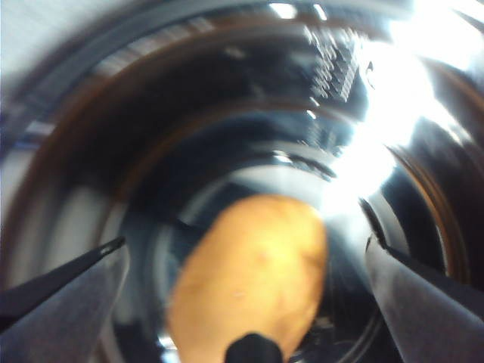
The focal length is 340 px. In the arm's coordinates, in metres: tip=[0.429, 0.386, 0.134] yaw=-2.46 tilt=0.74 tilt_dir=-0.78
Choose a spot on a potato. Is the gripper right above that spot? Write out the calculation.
Potato: at (249, 279)
Where the gripper would land: (247, 246)
Offset right in the picture ≈ 0.001 m
Offset up in the picture ≈ -0.012 m
Picture right, in the arm's axes = (cos(yaw), sin(yaw)) = (cos(-2.46), sin(-2.46)) = (-0.777, -0.630)
Picture up, in the arm's axes = (-sin(yaw), cos(yaw)) = (0.630, -0.777)
Move = offset right · picture right + offset up · picture up = 0.001 · (-0.777, -0.630) + (-0.012) · (0.630, -0.777) = (-0.008, 0.009) m
New position = tip + move = (0.429, 0.386) + (-0.008, 0.009) = (0.421, 0.395) m
Length of the move = √((-0.008)² + 0.009²) = 0.012 m
Lined up (within 0.02 m)? 0.012 < 0.02, so yes
